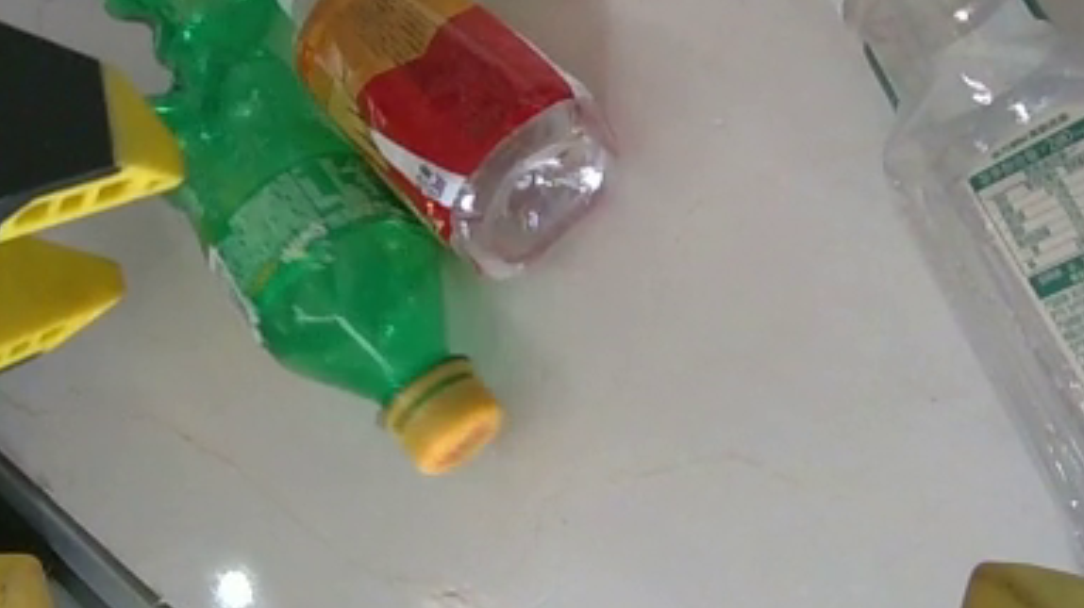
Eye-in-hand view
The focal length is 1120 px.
which is bigger, the red-labelled bottle or the yellow cap @ column 442, row 417, in real life?
red-labelled bottle
The location of the yellow cap @ column 442, row 417: how do I move the red-labelled bottle @ column 479, row 131 there, using the camera's left/right, up/down and forward/back? Measure in centimeters. Count right and down and forward as positive.
(-1.1, 8.0, 2.3)
